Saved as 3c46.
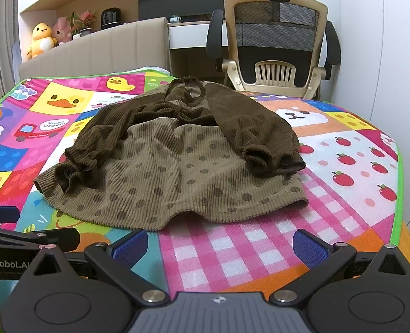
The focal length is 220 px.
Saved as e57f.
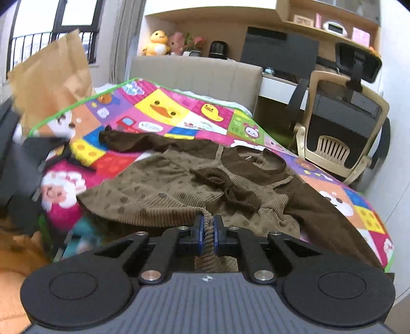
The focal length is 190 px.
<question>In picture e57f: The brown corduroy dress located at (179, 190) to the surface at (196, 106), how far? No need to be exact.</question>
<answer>Straight line: 68 centimetres.</answer>
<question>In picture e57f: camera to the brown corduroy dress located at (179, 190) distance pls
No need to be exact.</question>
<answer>I'd say 30 centimetres.</answer>
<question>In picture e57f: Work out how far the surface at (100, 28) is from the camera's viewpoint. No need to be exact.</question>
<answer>Close to 175 centimetres.</answer>
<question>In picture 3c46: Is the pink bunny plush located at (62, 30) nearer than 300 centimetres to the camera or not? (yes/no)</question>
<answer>yes</answer>
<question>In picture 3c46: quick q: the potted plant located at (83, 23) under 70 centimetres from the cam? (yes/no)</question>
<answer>no</answer>
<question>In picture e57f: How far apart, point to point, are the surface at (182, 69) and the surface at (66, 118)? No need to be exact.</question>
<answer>About 132 centimetres apart.</answer>
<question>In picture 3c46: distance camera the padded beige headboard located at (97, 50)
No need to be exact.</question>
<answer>Close to 122 centimetres.</answer>
